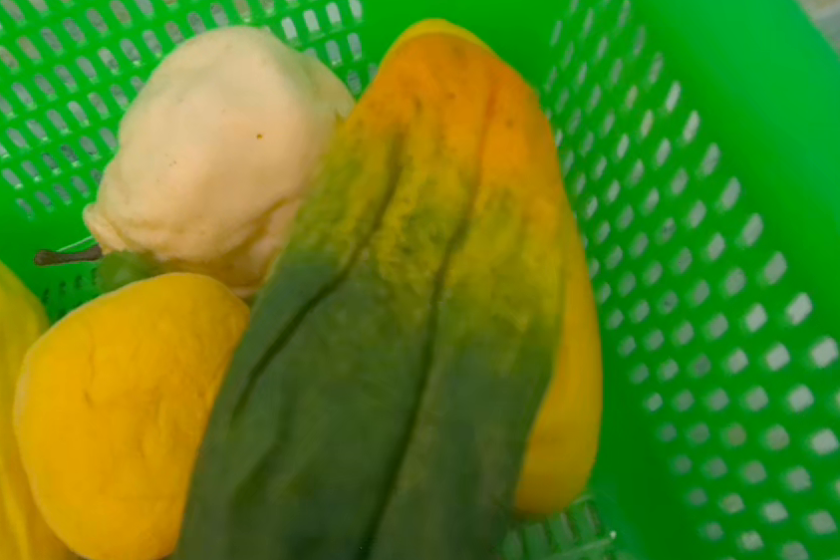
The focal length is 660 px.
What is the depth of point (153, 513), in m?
0.148
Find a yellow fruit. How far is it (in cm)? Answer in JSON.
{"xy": [122, 376], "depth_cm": 14.8}
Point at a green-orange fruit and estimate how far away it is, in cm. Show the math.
Pixel: (361, 458)
Opposite edges: (227, 379), (519, 474)
Span in pixels = sqrt((519 - 227)**2 + (474 - 379)**2) = 307 px
Actual span ~ 5.3 cm
Depth = focal length * actual span / span in pixels = 660 * 5.3 / 307 = 11.4 cm
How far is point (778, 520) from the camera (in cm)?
12.6
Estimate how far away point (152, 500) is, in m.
0.148
